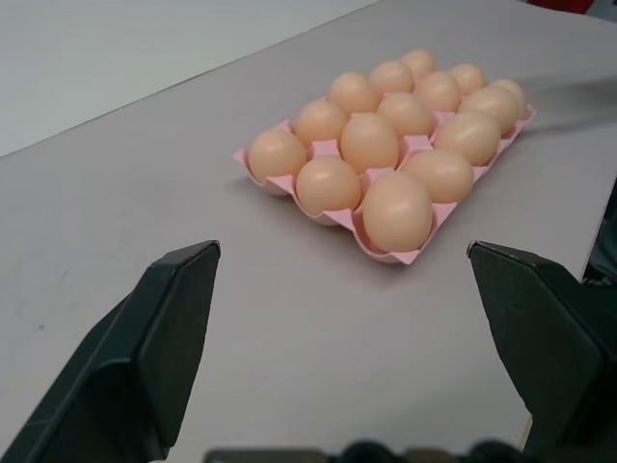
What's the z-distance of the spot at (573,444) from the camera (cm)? 6.5
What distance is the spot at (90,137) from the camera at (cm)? 29.8
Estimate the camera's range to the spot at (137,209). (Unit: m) 0.247
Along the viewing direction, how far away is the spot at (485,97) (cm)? 27.3
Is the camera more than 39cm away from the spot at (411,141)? No
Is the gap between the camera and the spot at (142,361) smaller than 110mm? Yes
